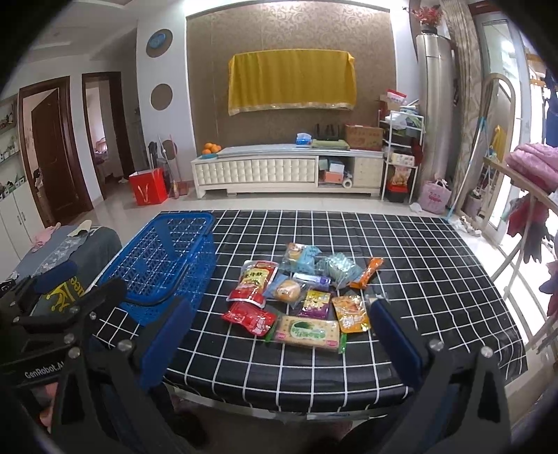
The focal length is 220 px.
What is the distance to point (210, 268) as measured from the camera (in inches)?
18.29

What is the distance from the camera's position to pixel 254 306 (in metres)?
0.391

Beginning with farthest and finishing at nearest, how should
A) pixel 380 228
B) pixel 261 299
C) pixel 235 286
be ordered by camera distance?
pixel 380 228 > pixel 235 286 > pixel 261 299

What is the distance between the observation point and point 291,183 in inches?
72.03

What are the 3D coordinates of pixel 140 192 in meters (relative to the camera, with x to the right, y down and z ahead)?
(-1.473, -0.478, 1.870)

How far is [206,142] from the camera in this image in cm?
202.3

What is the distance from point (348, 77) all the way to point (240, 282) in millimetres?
1953

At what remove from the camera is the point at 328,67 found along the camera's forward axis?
1418mm

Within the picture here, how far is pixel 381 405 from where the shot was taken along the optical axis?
0.231 m

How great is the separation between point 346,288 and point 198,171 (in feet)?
5.935

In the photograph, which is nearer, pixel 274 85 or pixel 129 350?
pixel 129 350

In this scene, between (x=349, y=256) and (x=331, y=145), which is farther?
(x=331, y=145)

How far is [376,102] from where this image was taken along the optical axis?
1.595 m

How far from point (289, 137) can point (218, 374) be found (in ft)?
6.651

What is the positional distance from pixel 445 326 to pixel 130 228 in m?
2.154

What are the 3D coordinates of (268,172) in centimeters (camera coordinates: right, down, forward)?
(-9.6, -56.2, 179.3)

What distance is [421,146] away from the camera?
142.8cm

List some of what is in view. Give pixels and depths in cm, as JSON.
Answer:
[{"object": "round bun", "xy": [288, 290], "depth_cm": 40.4}, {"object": "purple packet", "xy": [316, 304], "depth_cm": 38.9}, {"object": "orange-yellow pouch", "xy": [351, 313], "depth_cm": 36.3}, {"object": "green oval label", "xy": [307, 332], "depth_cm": 33.5}, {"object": "slim orange stick packet", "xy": [366, 272], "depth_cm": 42.7}]
